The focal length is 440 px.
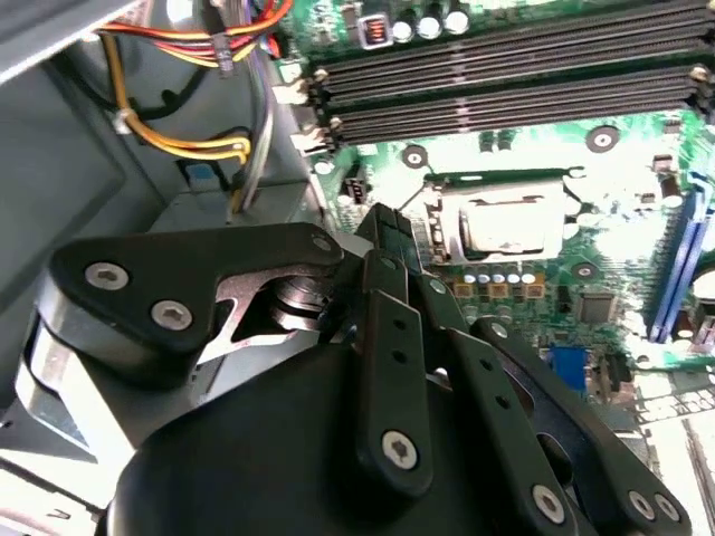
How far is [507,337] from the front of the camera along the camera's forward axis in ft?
0.400

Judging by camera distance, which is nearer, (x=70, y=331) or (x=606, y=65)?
(x=70, y=331)

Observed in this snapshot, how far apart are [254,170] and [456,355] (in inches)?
5.66

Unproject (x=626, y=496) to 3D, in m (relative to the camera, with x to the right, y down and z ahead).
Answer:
(0.050, 0.043, 0.081)

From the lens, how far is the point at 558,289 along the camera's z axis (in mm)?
237

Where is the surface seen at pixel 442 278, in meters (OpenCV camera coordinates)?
(0.049, 0.007, 0.250)

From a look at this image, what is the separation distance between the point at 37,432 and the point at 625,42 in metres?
0.240

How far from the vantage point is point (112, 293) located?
0.072 metres

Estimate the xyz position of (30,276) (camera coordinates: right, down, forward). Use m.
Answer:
(-0.142, 0.005, 0.190)

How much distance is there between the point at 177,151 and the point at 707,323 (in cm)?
25.8

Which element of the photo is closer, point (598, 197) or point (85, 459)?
point (85, 459)

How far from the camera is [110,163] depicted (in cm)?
23.0

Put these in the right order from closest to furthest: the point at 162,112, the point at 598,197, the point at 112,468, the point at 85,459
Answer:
the point at 112,468 < the point at 85,459 < the point at 598,197 < the point at 162,112

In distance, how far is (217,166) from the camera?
0.238 m

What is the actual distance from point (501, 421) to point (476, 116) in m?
0.128

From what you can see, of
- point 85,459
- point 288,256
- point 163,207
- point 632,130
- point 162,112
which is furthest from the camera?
point 163,207

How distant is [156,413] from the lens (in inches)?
2.77

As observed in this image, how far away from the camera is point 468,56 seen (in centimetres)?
15.6

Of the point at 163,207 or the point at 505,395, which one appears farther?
the point at 163,207

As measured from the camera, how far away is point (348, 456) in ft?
0.210

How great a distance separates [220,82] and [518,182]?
143 mm

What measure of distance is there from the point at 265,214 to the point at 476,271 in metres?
0.114

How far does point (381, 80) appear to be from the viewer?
16.9 centimetres
